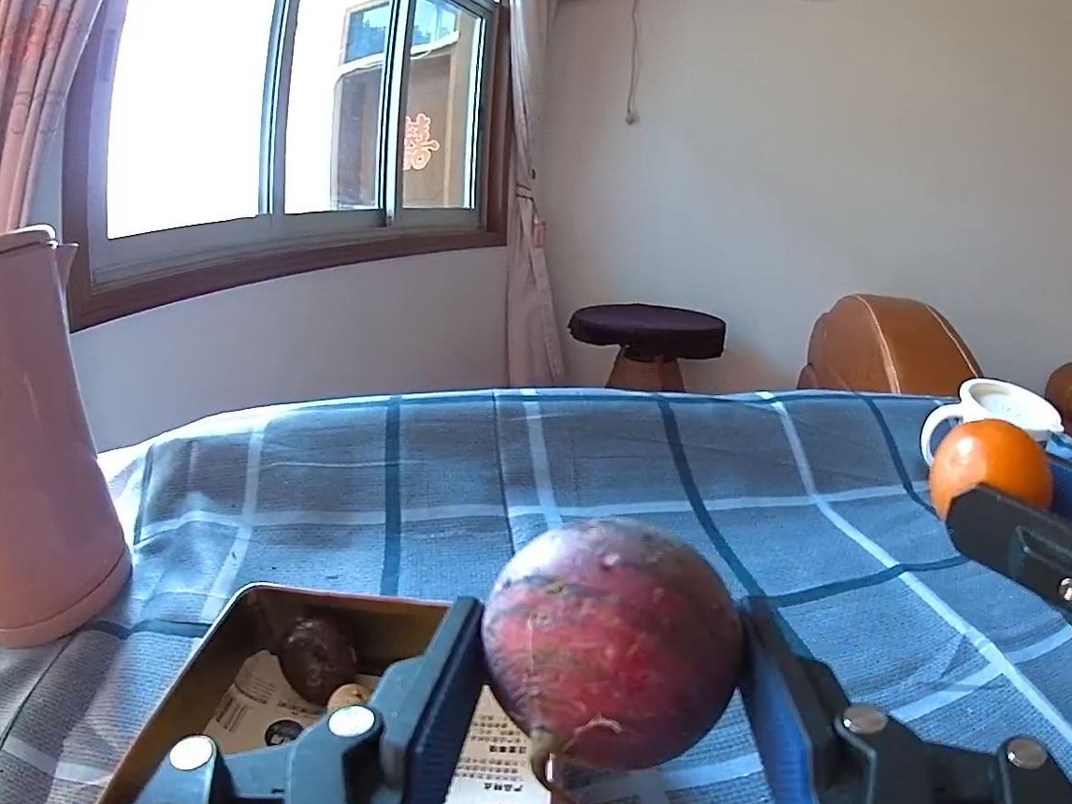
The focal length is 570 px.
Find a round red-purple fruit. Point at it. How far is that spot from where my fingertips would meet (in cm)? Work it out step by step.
Where the fingertips would meet: at (607, 613), depth ≈ 13.1 cm
Round red-purple fruit: at (612, 628), depth ≈ 9.1 cm
Forward = object depth - fingertip depth = 9.1 - 13.1 = -4.0 cm
Right of the fingertips ≈ 0.1 cm
Down from the fingertips ≈ -0.8 cm
Total distance = sqrt(forward^2 + right^2 + down^2) = sqrt((-4.0)^2 + 0.1^2 + (-0.8)^2) = 4.1 cm
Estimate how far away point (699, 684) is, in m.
0.093
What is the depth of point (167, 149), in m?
0.828
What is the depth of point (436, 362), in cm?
198.9
